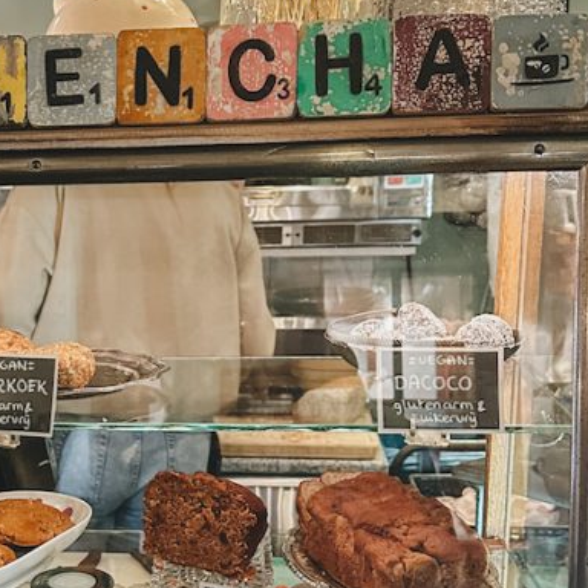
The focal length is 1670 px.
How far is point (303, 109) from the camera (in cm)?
131.9
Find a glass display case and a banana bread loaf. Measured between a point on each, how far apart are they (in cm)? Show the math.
Glass display case: pixel (97, 582), depth ≈ 166.6 cm
Banana bread loaf: pixel (389, 538), depth ≈ 151.9 cm
Offset across the image ≈ 26.8 cm
Depth offset = 166.6 − 151.9 = 14.7 cm
Total distance = √(offset across the image² + depth offset²) = √(26.8² + 14.7²) = 30.6 cm
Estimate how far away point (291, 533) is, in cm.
161.8
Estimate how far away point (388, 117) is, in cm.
131.3
